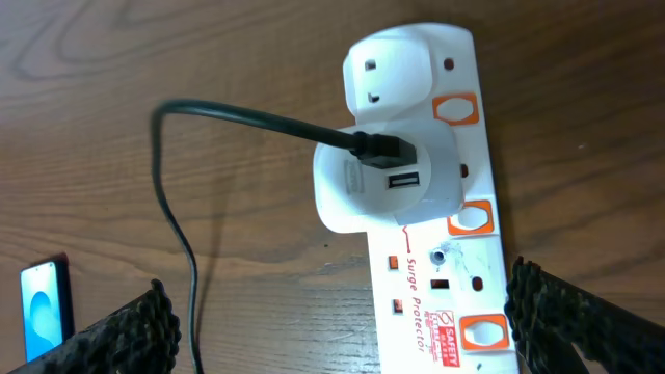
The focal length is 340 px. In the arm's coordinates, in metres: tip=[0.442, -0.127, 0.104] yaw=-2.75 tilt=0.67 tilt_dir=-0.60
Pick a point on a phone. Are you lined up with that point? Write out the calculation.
Phone: at (45, 278)
Where the gripper would land if lowered vertically: (397, 271)
Gap right in the picture ≈ -0.366 m
Gap up in the picture ≈ -0.034 m
Picture right, in the arm's axes = (cos(yaw), sin(yaw)) = (cos(-2.75), sin(-2.75)) = (-0.924, -0.382)
Picture up, in the arm's axes = (-sin(yaw), cos(yaw)) = (0.382, -0.924)
Move = gap right · picture right + gap up · picture up = -0.366 · (-0.924, -0.382) + (-0.034) · (0.382, -0.924) = (0.325, 0.171) m
Target = tip + move = (0.442, -0.127) + (0.325, 0.171) = (0.767, 0.044) m
Distance to move = √(0.325² + 0.171²) = 0.367 m
Lined up (within 0.02 m)? 0.367 ≥ 0.02, so no
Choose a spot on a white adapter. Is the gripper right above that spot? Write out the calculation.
White adapter: at (411, 84)
Where the gripper would land if lowered vertically: (397, 271)
Gap right in the picture ≈ 0.011 m
Gap up in the picture ≈ 0.095 m
Picture right, in the arm's axes = (cos(yaw), sin(yaw)) = (cos(-2.75), sin(-2.75)) = (-0.924, -0.382)
Picture up, in the arm's axes = (-sin(yaw), cos(yaw)) = (0.382, -0.924)
Move = gap right · picture right + gap up · picture up = 0.011 · (-0.924, -0.382) + 0.095 · (0.382, -0.924) = (0.026, -0.092) m
Target = tip + move = (0.442, -0.127) + (0.026, -0.092) = (0.468, -0.219) m
Distance to move = √(0.026² + (-0.092)²) = 0.096 m
Lined up (within 0.02 m)? 0.096 ≥ 0.02, so no
